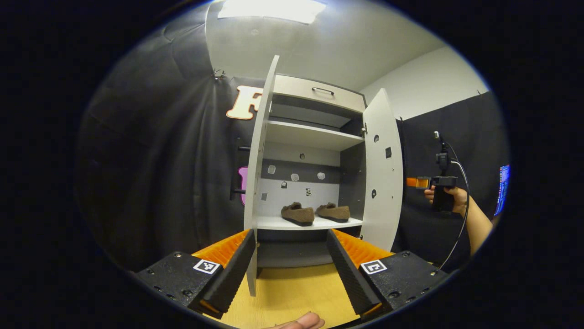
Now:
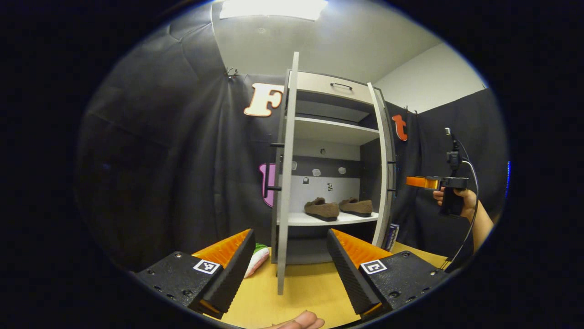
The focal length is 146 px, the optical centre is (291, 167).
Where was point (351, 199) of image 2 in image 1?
[329, 204]
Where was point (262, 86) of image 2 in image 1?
[247, 89]
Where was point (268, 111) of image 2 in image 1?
[250, 114]
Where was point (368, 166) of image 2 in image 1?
[348, 172]
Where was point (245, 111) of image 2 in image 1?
[228, 114]
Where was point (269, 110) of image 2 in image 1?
[251, 113]
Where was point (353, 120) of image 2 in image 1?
[335, 125]
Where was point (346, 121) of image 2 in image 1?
[328, 127]
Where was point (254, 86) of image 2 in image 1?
[239, 88]
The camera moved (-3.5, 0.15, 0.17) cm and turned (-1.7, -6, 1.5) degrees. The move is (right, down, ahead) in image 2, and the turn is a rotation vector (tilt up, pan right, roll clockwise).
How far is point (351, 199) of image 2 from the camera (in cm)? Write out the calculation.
Same point in image 1: (329, 204)
Lens distortion: too large to triangulate
Depth ≈ 64.3 cm
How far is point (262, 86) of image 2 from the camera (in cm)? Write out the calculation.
Same point in image 1: (247, 89)
Lens distortion: too large to triangulate
Depth ≈ 86.4 cm
